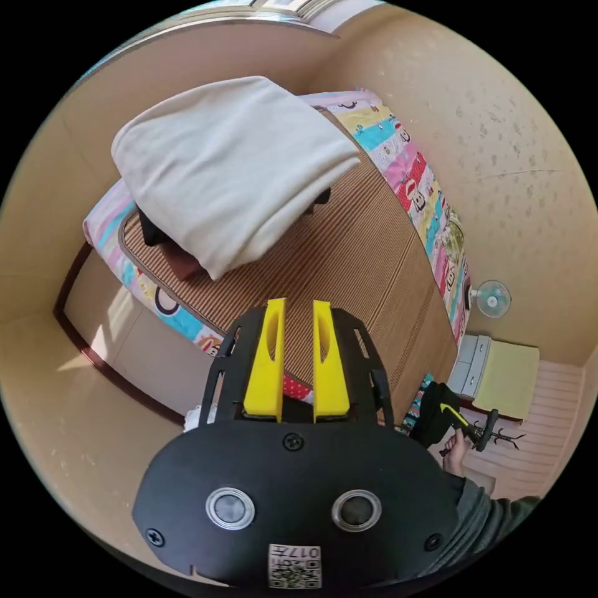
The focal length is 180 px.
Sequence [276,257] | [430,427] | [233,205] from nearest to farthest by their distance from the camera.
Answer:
[233,205] → [276,257] → [430,427]

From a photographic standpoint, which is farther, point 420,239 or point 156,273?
point 420,239

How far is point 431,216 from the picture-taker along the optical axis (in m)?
0.73

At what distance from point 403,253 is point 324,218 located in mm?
377

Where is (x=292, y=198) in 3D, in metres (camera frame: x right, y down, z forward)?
(-0.010, -0.127, 0.187)

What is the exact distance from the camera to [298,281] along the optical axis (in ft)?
1.37

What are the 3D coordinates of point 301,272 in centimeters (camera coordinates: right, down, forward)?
(0.0, -7.9, 41.8)

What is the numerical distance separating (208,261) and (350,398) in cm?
20.6

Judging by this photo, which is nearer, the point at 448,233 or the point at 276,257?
the point at 276,257

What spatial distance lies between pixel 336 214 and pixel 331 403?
489mm

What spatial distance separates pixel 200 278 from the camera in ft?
1.04

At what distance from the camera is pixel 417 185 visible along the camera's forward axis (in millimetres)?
653

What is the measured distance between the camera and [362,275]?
0.51 meters

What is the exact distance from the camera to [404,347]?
2.155ft

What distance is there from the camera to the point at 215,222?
0.561 ft

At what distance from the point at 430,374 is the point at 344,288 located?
892 mm

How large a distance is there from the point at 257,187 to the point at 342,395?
0.703 feet

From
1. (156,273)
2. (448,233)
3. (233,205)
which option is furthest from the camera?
(448,233)

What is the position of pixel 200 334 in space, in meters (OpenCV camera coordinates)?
(-0.209, 0.061, 0.326)

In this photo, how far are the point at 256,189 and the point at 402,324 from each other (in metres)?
0.68

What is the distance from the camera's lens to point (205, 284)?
0.32 metres

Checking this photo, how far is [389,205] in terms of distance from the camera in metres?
0.55
